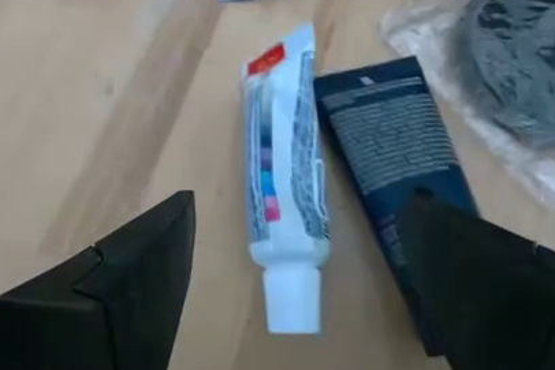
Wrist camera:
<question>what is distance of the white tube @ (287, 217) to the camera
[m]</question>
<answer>0.136 m</answer>
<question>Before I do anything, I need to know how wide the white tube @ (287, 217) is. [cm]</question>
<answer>2.4 cm</answer>
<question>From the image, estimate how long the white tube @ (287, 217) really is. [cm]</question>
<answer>9.6 cm</answer>
